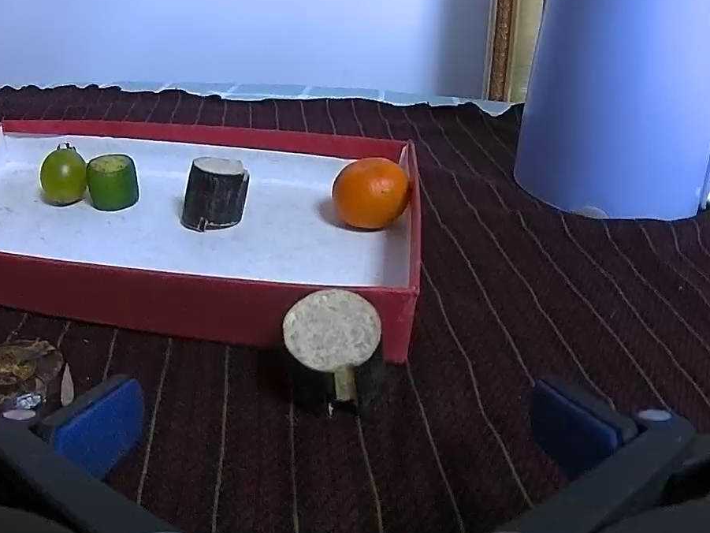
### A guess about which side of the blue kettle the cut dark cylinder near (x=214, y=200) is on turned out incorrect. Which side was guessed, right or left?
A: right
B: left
A: right

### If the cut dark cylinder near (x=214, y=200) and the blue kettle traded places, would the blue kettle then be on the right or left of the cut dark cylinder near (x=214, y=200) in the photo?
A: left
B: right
A: left

